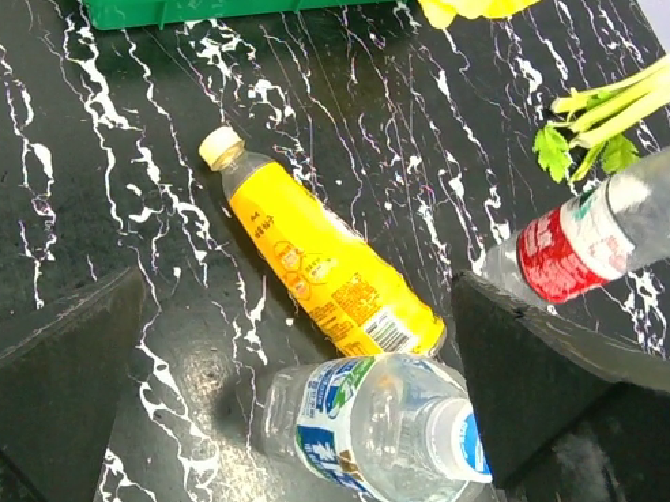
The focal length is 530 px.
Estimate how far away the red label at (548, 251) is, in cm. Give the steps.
Real span ≈ 5.9 cm
Opposite edges: (530, 223), (575, 294)
Span in the image = √((575 - 530)² + (294 - 223)²) = 84 px
Distance = focal length · real span / span in the image = 530 · 5.9 / 84 = 37.2 cm
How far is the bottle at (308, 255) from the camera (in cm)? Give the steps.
Real span ≈ 5.8 cm
Opposite edges: (282, 279), (343, 223)
Span in the image = √((343 - 282)² + (279 - 223)²) = 83 px
Distance = focal length · real span / span in the image = 530 · 5.8 / 83 = 37.0 cm
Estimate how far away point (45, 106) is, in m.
0.381
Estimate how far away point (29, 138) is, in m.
0.370
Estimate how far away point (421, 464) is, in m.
0.214
